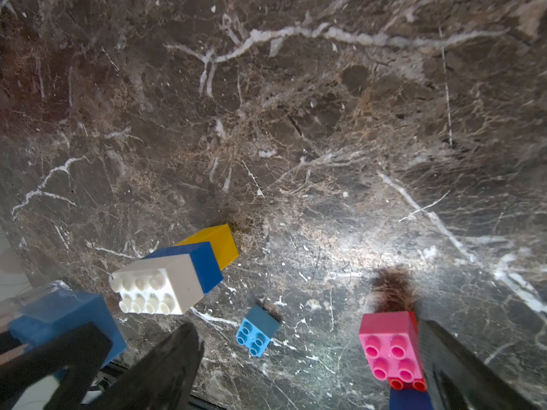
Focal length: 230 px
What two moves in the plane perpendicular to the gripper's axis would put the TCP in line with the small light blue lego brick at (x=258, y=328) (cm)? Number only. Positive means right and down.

-4.9, 10.8

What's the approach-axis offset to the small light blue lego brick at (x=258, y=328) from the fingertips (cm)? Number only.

8.3

